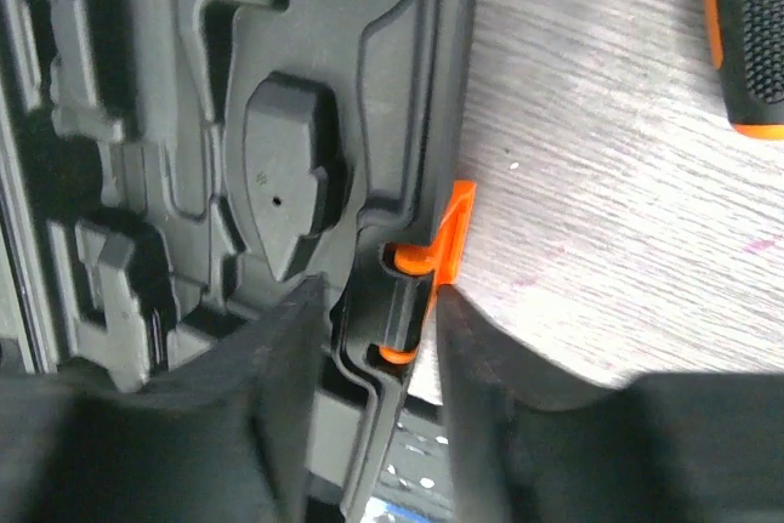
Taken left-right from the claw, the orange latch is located 1.0cm right.
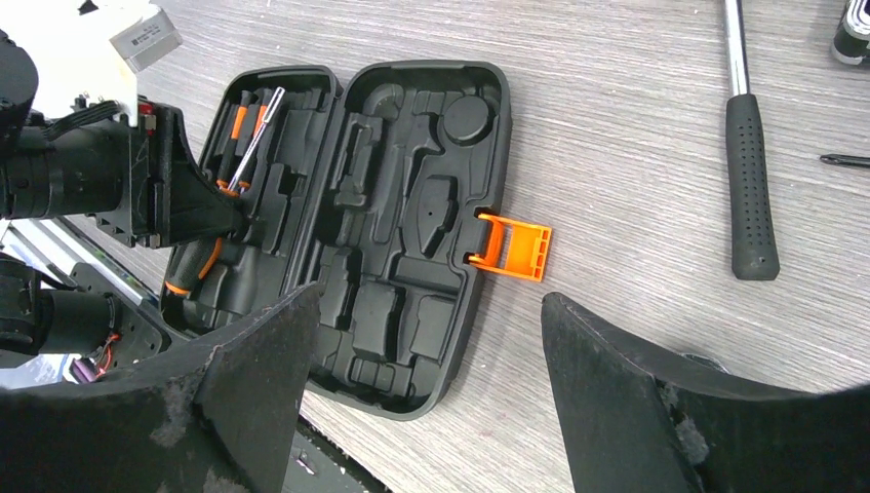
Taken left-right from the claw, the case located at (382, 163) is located 4.1cm left.
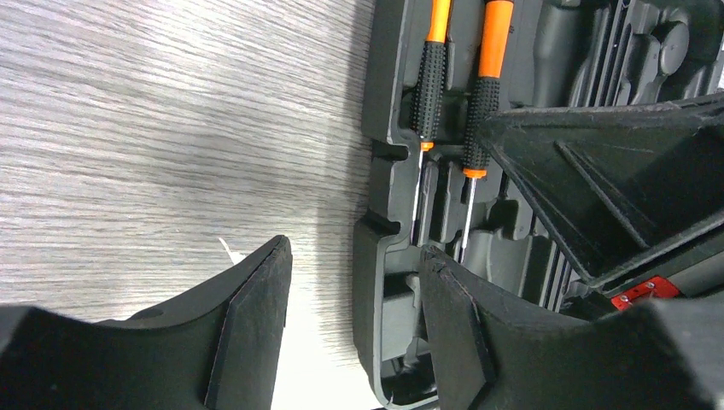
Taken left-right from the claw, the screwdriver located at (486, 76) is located 6.0cm right.
